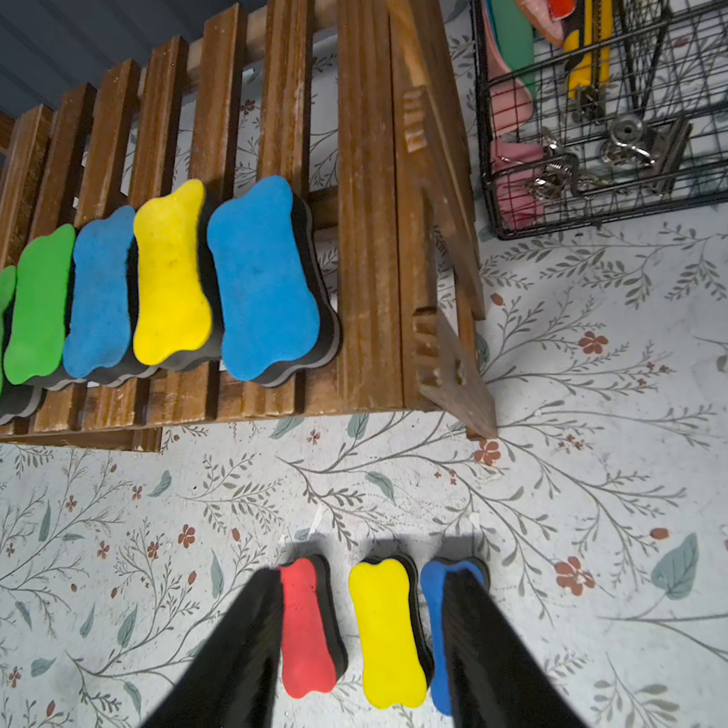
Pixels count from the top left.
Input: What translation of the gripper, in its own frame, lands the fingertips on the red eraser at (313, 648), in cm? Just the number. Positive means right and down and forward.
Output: (-3, 18, 9)
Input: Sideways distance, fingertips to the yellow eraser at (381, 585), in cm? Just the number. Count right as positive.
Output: 1
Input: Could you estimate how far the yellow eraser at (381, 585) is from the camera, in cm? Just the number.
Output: 25
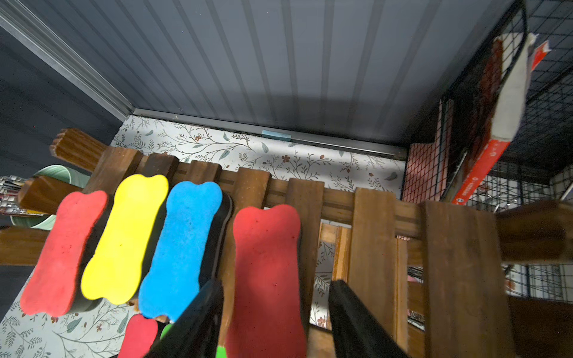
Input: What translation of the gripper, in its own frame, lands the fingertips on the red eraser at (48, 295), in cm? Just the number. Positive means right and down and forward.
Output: (-13, 2, 1)
